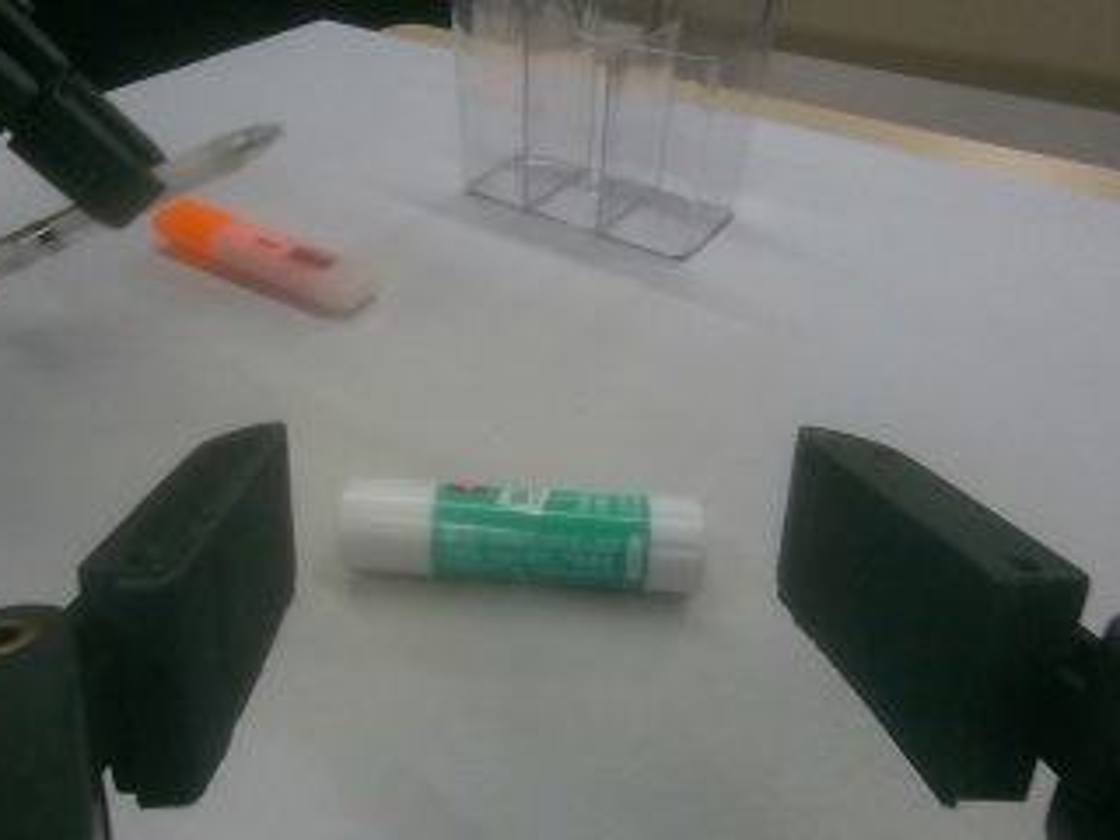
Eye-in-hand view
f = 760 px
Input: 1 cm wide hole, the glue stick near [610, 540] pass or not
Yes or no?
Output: No
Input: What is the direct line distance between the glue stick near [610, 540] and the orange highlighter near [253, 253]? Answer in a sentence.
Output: I get 21.3 cm.
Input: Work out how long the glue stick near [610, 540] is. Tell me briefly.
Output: Around 9.5 cm, longest side.
